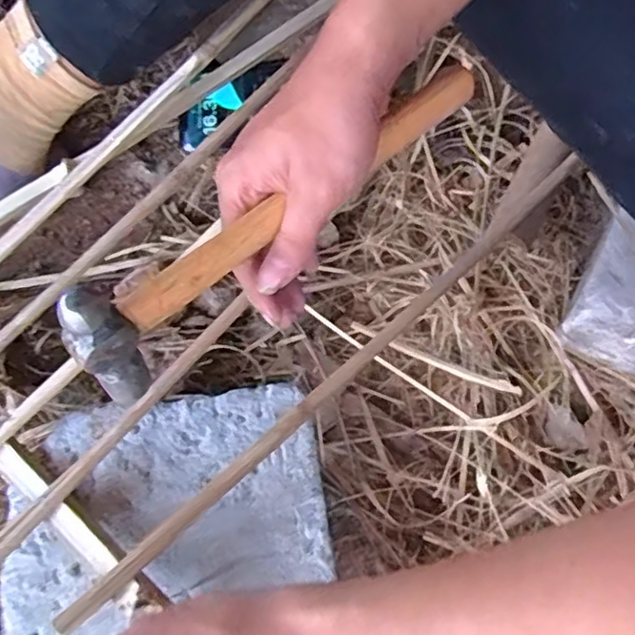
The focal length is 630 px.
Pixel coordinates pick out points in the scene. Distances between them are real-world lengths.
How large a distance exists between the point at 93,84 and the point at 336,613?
0.455 meters

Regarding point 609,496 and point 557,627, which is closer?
point 557,627

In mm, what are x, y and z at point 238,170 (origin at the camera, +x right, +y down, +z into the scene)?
(-40, -75, 319)

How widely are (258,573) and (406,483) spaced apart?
13.9 centimetres

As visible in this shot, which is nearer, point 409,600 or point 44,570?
point 409,600

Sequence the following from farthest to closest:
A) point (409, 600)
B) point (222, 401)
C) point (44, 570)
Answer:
1. point (222, 401)
2. point (44, 570)
3. point (409, 600)

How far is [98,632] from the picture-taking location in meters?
0.378

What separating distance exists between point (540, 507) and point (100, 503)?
30.8cm

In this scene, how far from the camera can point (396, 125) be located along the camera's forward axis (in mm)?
354

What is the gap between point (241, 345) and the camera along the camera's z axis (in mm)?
513

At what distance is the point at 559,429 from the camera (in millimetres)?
495

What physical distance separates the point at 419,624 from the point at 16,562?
27.3 cm

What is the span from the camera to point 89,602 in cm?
35.9

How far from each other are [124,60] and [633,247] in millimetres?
420

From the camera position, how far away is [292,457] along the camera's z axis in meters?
0.432

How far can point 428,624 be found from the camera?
246 mm

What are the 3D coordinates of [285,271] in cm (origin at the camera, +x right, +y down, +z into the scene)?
(-1.7, -2.4, 32.5)

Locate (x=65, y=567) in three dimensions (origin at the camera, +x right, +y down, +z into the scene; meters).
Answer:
(-0.158, 0.157, 0.393)

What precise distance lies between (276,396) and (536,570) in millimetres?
240

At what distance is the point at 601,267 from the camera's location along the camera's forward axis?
466mm

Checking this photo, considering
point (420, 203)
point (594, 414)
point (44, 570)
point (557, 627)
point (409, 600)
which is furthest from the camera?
point (420, 203)

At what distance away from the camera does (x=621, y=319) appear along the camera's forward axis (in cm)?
44.7

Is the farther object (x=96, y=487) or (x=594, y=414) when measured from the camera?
(x=594, y=414)
